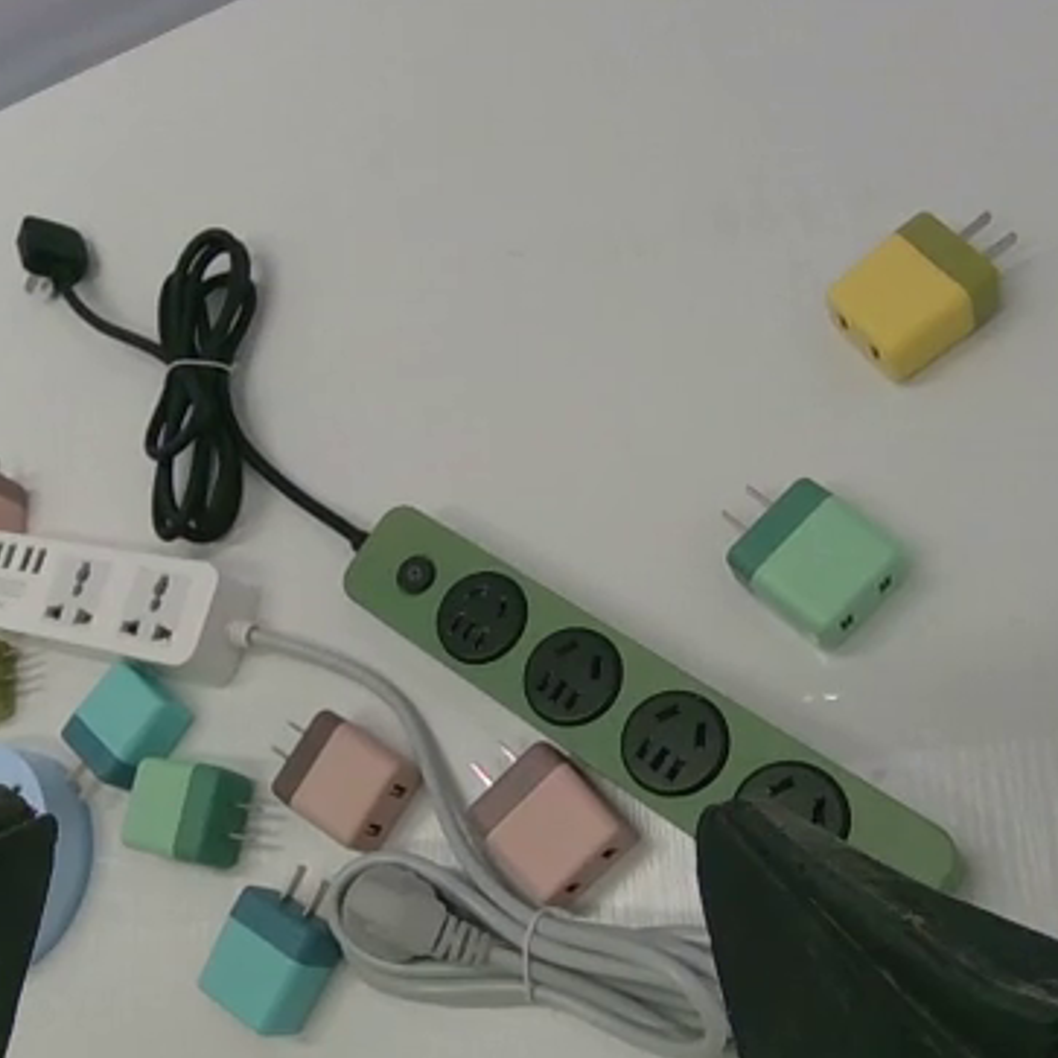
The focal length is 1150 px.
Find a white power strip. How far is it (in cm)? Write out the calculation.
Pixel: (158, 610)
Opposite edges: (96, 654), (120, 549)
Span in pixels = sqrt((120 - 96)**2 + (654 - 549)**2) = 108 px
Real span ~ 5.0 cm
Distance from the camera = focal length * real span / span in pixels = 1150 * 5.0 / 108 = 53.2 cm
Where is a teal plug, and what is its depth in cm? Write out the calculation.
Pixel: (814, 558)
Opposite edges: (761, 515), (875, 610)
Span in pixels = sqrt((875 - 761)**2 + (610 - 515)**2) = 148 px
Real span ~ 5.0 cm
Distance from the camera = focal length * real span / span in pixels = 1150 * 5.0 / 148 = 38.9 cm
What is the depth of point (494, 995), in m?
0.403
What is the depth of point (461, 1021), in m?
0.421
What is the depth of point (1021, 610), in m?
0.376
